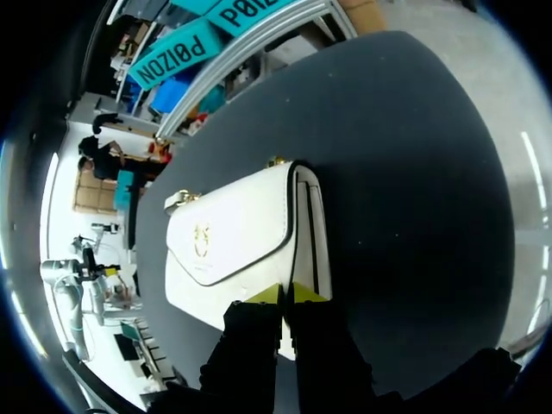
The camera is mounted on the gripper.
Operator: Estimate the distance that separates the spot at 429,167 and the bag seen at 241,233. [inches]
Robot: 5.6 inches.
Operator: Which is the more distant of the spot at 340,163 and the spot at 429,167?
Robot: The spot at 340,163.
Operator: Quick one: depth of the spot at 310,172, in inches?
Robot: 5.2 inches.
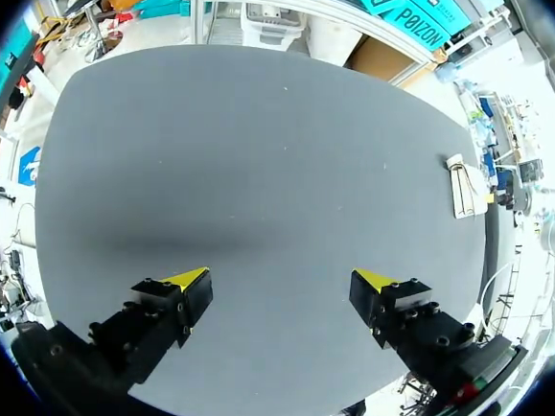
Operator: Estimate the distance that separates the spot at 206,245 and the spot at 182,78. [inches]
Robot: 9.3 inches.
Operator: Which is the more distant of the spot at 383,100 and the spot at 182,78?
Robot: The spot at 383,100.
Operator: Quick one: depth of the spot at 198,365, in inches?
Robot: 7.8 inches.
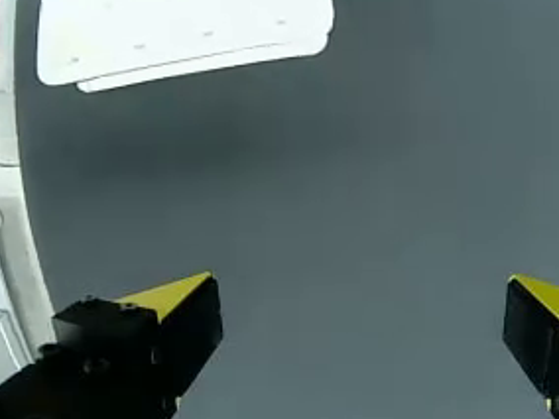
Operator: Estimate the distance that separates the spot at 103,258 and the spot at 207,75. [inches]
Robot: 7.0 inches.
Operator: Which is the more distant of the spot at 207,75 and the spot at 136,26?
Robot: The spot at 207,75.
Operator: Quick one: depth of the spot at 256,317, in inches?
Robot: 13.2 inches.
